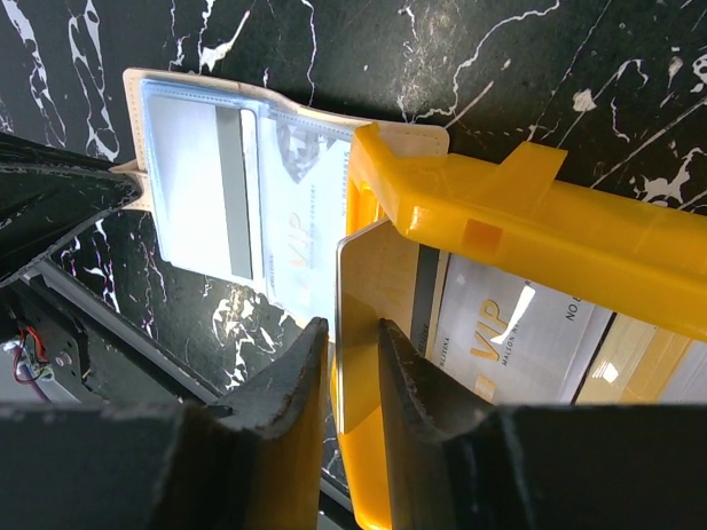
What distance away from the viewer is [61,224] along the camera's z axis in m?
0.213

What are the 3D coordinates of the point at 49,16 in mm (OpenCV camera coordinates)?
(-158, -129, 235)

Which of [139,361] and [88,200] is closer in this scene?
[88,200]

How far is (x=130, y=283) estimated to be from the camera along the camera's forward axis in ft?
1.014

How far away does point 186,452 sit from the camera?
0.107ft

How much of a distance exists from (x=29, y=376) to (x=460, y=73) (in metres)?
0.502

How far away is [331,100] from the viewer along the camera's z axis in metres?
0.177

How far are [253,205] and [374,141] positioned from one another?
0.094 m

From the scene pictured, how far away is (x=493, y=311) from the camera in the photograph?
0.156 metres

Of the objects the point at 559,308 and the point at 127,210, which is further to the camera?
the point at 127,210

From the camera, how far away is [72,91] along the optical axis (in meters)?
0.252

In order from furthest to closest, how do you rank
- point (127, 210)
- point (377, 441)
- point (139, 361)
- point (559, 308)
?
point (139, 361) → point (127, 210) → point (377, 441) → point (559, 308)

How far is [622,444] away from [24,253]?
246mm

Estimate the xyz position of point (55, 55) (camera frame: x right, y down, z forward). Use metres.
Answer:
(-0.162, -0.114, 0.246)

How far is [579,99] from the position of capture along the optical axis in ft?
0.445

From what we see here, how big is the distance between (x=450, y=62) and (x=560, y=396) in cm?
11.9

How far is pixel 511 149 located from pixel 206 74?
0.137 meters

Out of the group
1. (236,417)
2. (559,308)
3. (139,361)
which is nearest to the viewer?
(236,417)

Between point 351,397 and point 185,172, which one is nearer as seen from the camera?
point 351,397

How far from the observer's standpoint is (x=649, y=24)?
0.396 ft

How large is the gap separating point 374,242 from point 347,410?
57 millimetres

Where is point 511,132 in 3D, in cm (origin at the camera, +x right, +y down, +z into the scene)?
(5.3, -4.4, 14.9)

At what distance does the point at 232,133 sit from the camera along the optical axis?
19.3cm
